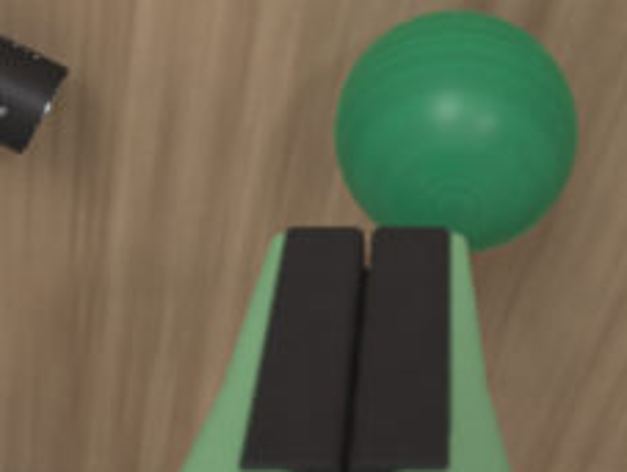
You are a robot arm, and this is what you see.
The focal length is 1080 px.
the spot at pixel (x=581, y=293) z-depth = 23.6 centimeters
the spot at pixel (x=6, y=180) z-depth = 23.3 centimeters
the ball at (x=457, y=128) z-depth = 16.5 centimeters
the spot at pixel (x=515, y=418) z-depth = 26.4 centimeters
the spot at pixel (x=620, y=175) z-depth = 21.4 centimeters
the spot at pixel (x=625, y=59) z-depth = 19.7 centimeters
